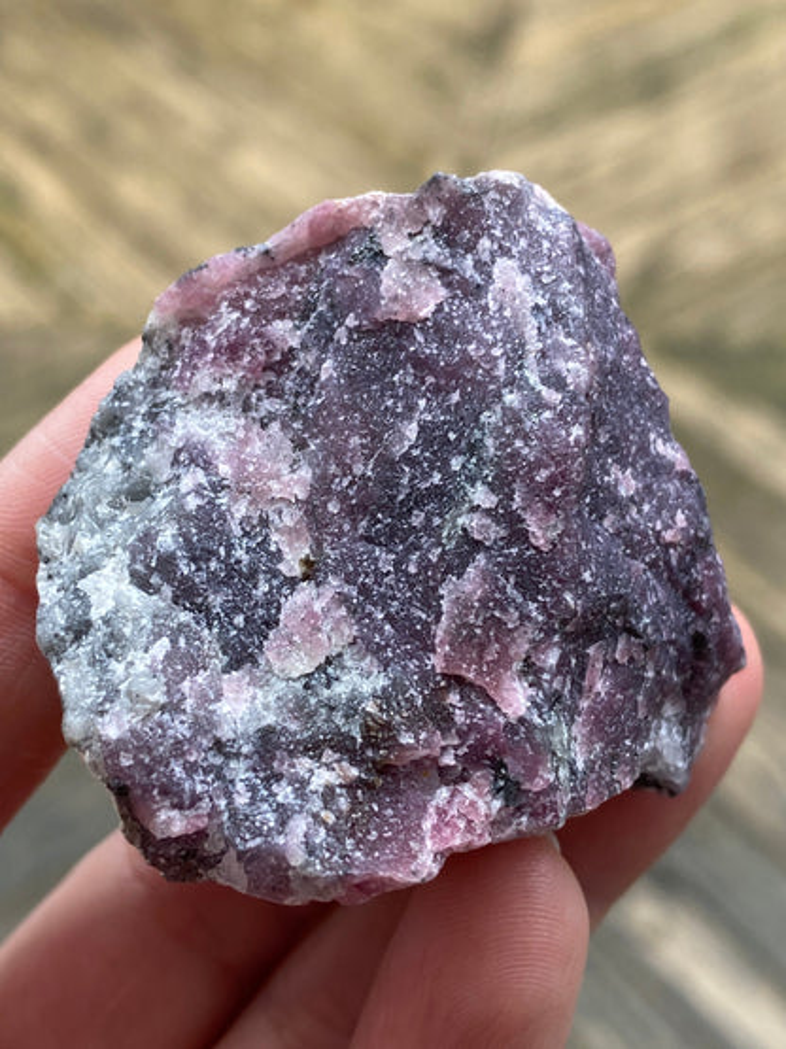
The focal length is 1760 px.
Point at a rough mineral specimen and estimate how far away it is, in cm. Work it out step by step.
Pixel: (386, 552)
Edge pixels: (199, 876), (567, 218)
Size in the image = sqrt((567 - 199)^2 + (876 - 218)^2) = 754 px
Real size ≈ 5.6 cm
Distance = focal length * real size / size in the image = 1760 * 5.6 / 754 = 13.1 cm
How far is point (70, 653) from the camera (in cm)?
12.9
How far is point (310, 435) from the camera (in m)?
0.133
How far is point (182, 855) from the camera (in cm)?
12.8
